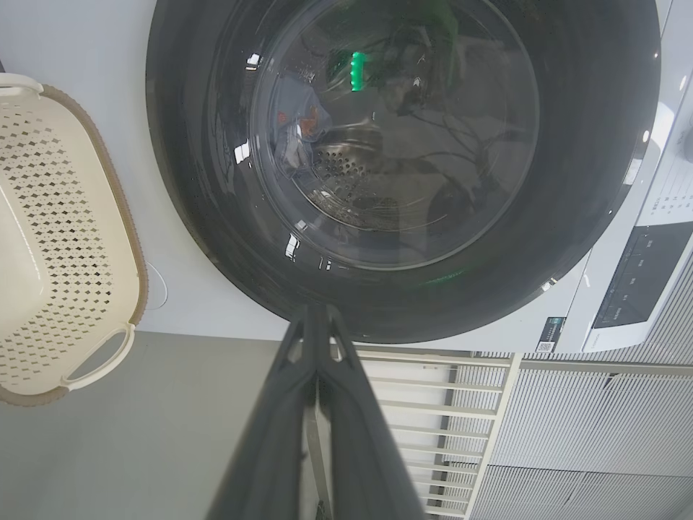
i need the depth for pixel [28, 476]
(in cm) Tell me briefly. Maybe 40 cm.
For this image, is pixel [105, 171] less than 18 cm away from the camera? No
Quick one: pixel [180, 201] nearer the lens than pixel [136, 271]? Yes
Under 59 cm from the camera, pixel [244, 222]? Yes
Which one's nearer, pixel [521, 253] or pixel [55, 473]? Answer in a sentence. I'd say pixel [521, 253].
